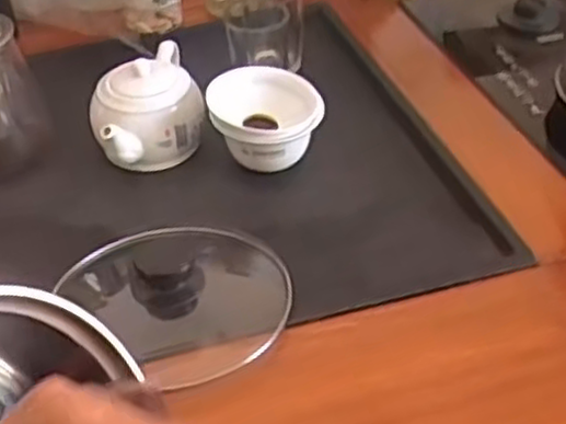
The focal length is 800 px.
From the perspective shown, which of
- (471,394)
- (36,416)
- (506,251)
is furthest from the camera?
(506,251)

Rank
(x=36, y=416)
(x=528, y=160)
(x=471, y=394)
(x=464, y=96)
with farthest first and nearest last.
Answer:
(x=464, y=96)
(x=528, y=160)
(x=471, y=394)
(x=36, y=416)

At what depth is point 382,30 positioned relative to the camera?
723mm

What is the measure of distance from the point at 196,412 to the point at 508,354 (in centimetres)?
17.5

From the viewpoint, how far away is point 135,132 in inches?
22.15

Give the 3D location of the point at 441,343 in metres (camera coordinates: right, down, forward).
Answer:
(0.088, 0.073, 0.457)

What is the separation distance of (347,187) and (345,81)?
121 mm

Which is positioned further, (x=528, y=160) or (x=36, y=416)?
(x=528, y=160)

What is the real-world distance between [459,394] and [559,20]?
378 millimetres

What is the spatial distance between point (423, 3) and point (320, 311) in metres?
0.419

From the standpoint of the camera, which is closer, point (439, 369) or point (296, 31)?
point (439, 369)

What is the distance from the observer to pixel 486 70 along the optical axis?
631 mm

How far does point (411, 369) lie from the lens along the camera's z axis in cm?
44.4

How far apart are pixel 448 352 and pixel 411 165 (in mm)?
166

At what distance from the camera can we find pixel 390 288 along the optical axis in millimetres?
494

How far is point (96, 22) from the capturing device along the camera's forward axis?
0.716 metres

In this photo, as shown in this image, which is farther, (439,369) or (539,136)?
(539,136)

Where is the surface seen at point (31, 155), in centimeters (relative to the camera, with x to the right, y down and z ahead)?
(-18.8, -4.3, 58.7)

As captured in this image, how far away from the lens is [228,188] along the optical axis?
56.9cm

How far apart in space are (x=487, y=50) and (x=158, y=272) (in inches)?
13.36

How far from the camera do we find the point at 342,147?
1.964ft

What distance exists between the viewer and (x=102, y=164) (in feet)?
1.930

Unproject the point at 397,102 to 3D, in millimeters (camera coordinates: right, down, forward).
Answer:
(88, -84, 618)
